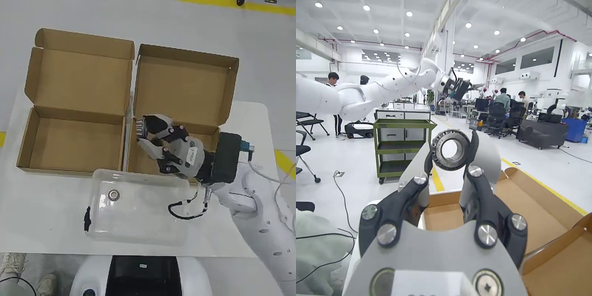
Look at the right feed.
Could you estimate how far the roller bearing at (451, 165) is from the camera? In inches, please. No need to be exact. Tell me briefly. The roller bearing at (451, 165) sits 5 in from the camera.
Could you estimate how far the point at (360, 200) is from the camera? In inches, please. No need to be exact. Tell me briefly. The point at (360, 200) sits 57 in from the camera.
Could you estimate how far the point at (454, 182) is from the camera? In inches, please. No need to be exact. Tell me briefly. The point at (454, 182) sits 72 in from the camera.
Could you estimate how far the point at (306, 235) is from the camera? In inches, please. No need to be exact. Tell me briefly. The point at (306, 235) sits 20 in from the camera.
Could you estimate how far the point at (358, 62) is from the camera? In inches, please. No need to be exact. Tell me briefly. The point at (358, 62) sits 247 in from the camera.
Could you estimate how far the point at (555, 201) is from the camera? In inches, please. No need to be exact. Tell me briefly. The point at (555, 201) sits 17 in from the camera.
